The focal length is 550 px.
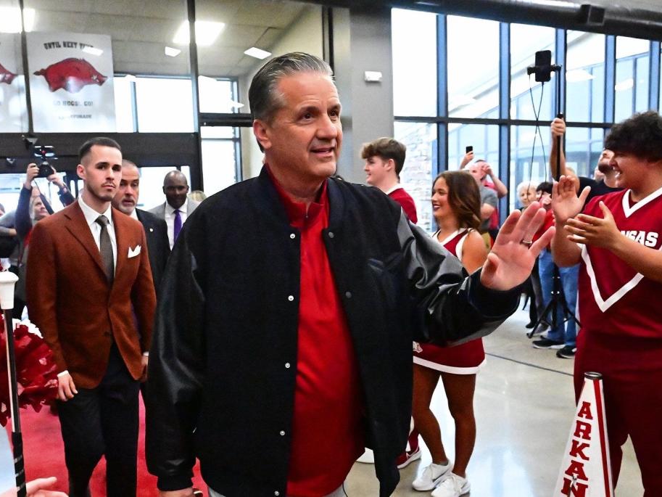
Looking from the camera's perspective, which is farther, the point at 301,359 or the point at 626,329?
the point at 626,329

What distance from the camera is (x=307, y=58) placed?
4.27ft

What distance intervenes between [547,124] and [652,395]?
8.20 metres

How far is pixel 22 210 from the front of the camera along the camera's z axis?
12.6ft

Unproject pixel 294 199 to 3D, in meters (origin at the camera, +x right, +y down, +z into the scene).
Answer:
(-0.09, -0.12, 1.38)

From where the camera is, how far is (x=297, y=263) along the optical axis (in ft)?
4.22

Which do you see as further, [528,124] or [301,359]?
[528,124]

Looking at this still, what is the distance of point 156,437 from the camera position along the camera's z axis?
51.6 inches

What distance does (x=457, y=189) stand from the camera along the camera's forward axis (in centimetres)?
270

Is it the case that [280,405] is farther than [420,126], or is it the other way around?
[420,126]

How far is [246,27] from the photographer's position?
712 cm

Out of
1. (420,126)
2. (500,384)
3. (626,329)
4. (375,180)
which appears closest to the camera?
(626,329)

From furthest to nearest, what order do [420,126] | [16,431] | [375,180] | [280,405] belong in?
[420,126]
[375,180]
[280,405]
[16,431]

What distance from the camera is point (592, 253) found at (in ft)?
6.76

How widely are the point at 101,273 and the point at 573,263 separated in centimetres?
190

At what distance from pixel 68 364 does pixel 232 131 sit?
17.2 ft

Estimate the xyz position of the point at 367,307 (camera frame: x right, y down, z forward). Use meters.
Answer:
(0.09, 0.14, 1.29)

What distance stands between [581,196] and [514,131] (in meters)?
7.41

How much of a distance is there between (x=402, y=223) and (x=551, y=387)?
328cm

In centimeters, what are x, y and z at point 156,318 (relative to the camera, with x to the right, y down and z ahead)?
(-43, 17, 135)

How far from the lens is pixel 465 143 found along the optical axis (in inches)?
340

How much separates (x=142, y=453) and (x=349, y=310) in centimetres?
248

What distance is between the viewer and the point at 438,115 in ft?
27.2
